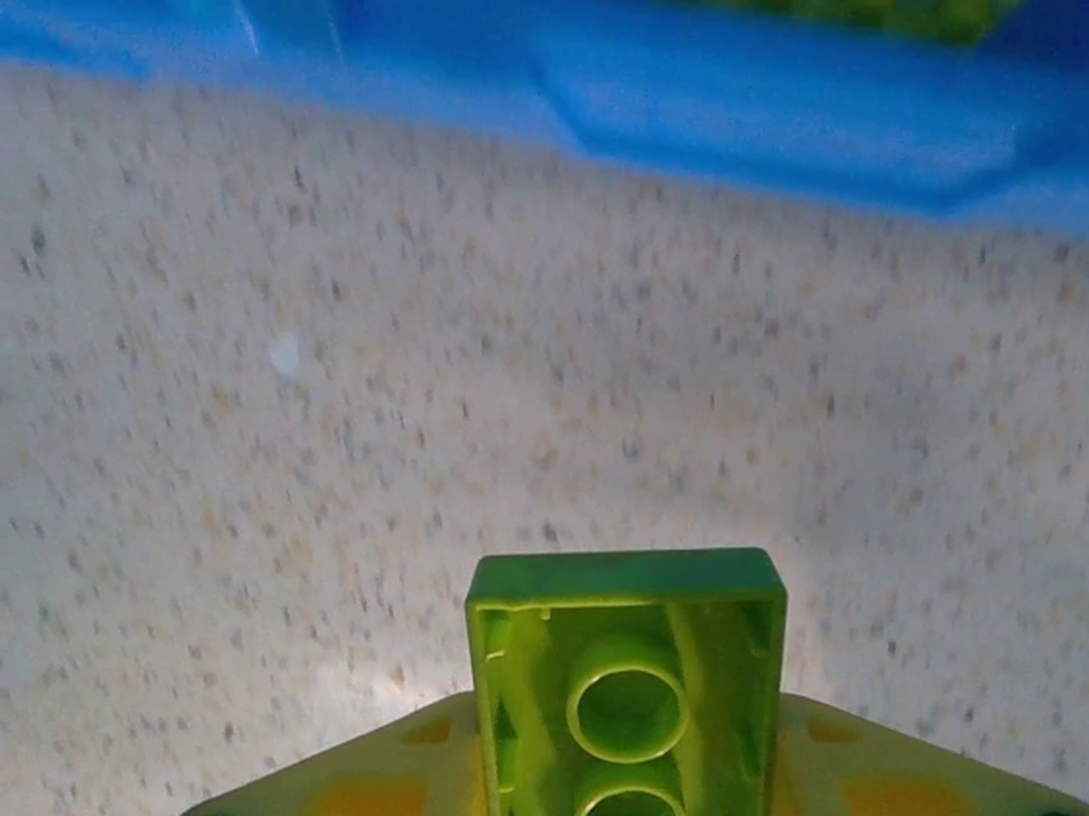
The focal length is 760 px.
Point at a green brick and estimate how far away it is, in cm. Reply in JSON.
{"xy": [628, 666], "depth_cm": 7.5}
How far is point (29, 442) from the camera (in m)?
0.180
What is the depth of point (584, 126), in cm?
12.2
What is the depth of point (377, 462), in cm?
17.4
